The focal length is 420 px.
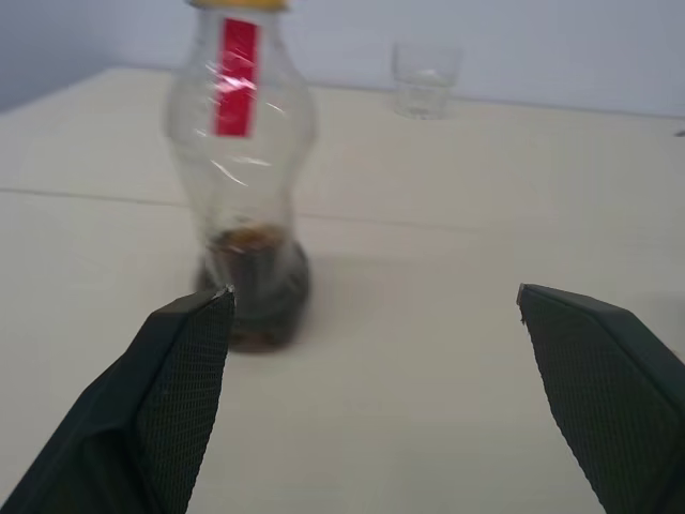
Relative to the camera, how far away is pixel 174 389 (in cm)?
6.8

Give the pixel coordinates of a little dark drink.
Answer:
(254, 289)

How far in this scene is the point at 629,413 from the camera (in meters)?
0.065

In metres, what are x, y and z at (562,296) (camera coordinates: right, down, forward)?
(0.045, 0.008, 0.088)

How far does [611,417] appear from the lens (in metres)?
0.069

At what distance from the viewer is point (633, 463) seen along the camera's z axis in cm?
6.4

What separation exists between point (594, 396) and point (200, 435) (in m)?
0.071

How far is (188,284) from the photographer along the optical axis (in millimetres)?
242

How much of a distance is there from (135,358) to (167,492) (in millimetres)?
22

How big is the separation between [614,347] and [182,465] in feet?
0.242

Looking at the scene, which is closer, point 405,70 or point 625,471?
point 625,471

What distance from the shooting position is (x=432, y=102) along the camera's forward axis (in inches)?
21.51

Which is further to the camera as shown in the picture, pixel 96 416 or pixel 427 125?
pixel 427 125

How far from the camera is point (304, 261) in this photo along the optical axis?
0.806 feet

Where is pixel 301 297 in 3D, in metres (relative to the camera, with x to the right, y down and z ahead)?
(-0.023, 0.020, 0.226)

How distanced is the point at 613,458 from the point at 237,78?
153 mm

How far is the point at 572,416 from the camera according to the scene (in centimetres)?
8.1
